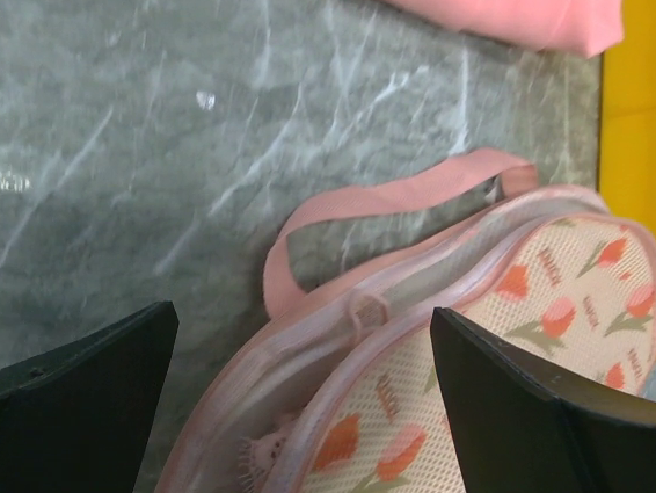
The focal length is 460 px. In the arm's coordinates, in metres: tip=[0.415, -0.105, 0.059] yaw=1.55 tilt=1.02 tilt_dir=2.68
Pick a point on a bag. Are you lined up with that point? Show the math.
Bag: pixel (316, 435)
Spot straight below the gripper: (301, 315)
Error right in the picture ≈ -0.005 m (measured parallel to the ground, though from here the point appears right of the landing spot)
Error up in the picture ≈ -0.033 m
Picture right, in the arm's axes = (cos(yaw), sin(yaw)) = (cos(1.55), sin(1.55)) = (0.021, 1.000)
Picture up, in the arm's axes = (-sin(yaw), cos(yaw)) = (-1.000, 0.021)
Move = error right × picture right + error up × picture up = -0.005 × (0.021, 1.000) + (-0.033) × (-1.000, 0.021) = (0.033, -0.006) m
Target = tip + move = (0.415, -0.105) + (0.033, -0.006) = (0.448, -0.111) m
Length of the move = √(0.033² + (-0.006)²) = 0.034 m
Lined up (within 0.02 m)? 0.034 ≥ 0.02, so no
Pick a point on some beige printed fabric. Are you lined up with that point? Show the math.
Beige printed fabric: pixel (577, 298)
Spot straight below the gripper: (301, 315)
Error right in the picture ≈ 0.169 m
Error up in the picture ≈ 0.000 m
Picture right, in the arm's axes = (cos(yaw), sin(yaw)) = (cos(1.55), sin(1.55)) = (0.021, 1.000)
Picture up, in the arm's axes = (-sin(yaw), cos(yaw)) = (-1.000, 0.021)
Move = error right × picture right + error up × picture up = 0.169 × (0.021, 1.000) + 0.000 × (-1.000, 0.021) = (0.004, 0.169) m
Target = tip + move = (0.415, -0.105) + (0.004, 0.169) = (0.419, 0.064) m
Length of the move = √(0.004² + 0.169²) = 0.169 m
Lined up (within 0.02 m)? 0.169 ≥ 0.02, so no
